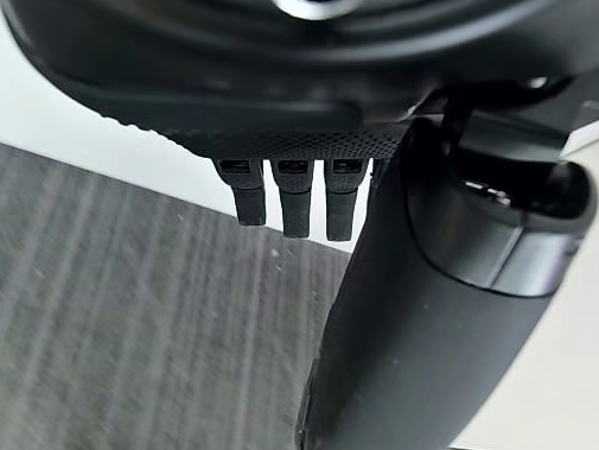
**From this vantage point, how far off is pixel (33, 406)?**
47.7cm

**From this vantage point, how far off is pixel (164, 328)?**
57.6cm

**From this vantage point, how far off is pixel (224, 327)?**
62.3cm

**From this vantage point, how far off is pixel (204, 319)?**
60.9cm

